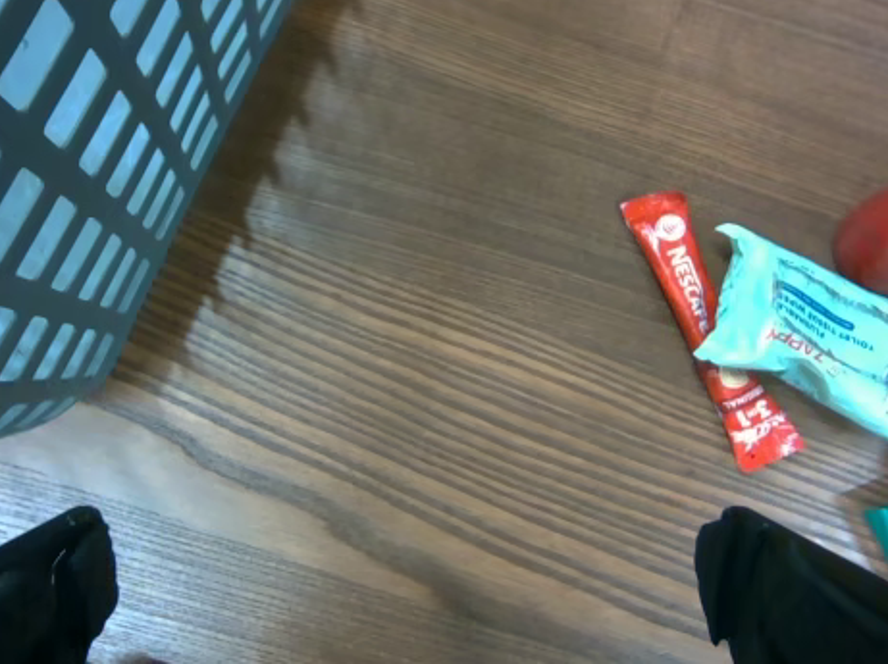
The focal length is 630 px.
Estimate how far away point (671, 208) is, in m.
0.332
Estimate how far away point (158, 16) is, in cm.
20.3
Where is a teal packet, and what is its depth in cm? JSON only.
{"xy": [806, 328], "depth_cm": 30.3}
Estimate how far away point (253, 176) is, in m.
0.334
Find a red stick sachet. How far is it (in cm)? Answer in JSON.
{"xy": [763, 434], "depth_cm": 31.7}
